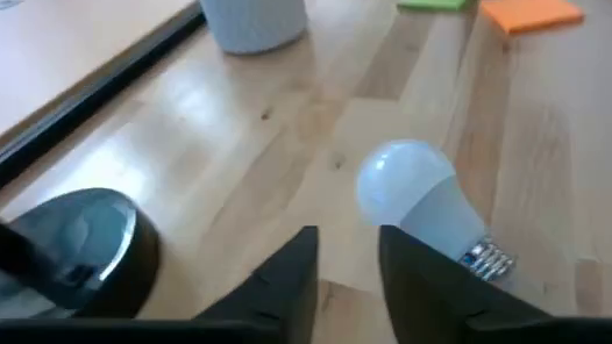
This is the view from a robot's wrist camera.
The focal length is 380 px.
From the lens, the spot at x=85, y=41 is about 64.0 centimeters away.
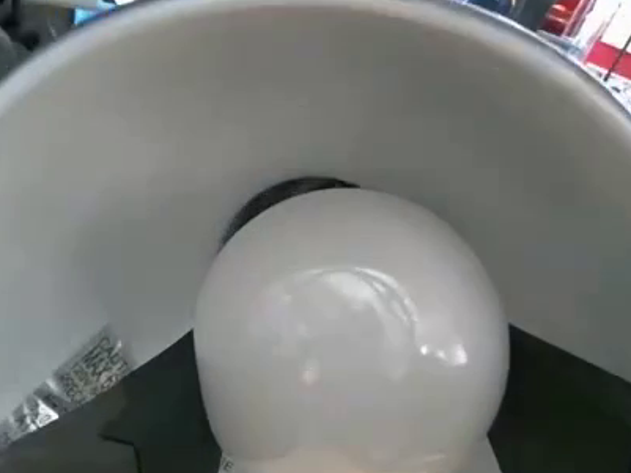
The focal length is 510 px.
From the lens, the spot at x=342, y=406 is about 7.4 centimeters away.
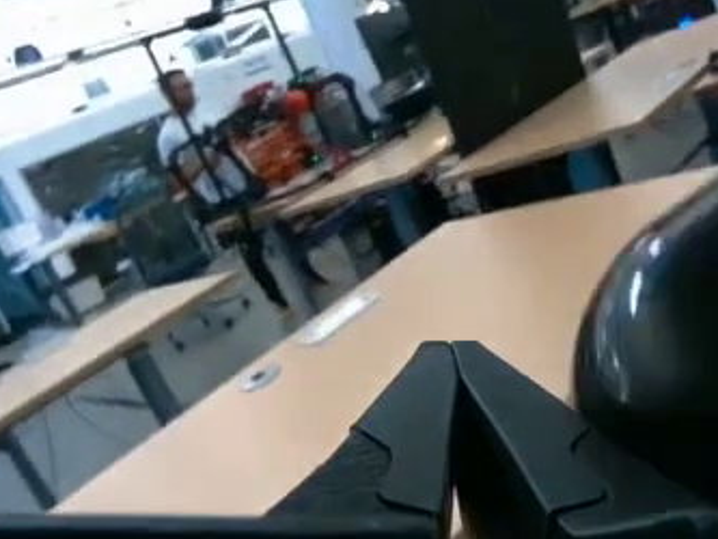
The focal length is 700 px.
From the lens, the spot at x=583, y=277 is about 89.3 centimeters away.
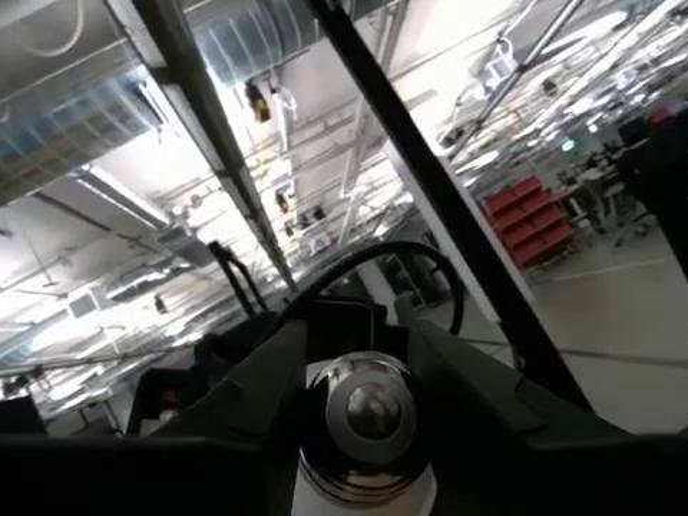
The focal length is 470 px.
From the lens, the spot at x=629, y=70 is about 500.2 centimeters away.
